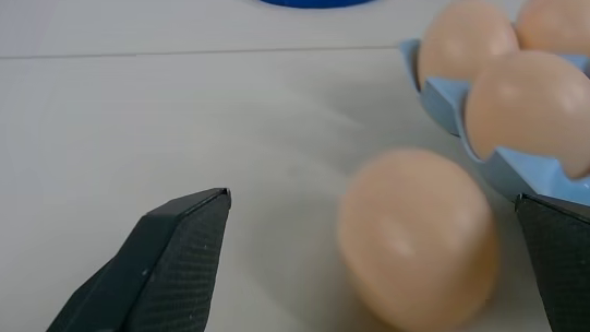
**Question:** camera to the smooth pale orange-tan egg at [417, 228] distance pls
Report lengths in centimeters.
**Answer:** 9.8 centimeters.

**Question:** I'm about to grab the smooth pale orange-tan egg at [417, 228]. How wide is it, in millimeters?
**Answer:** 37 millimeters.

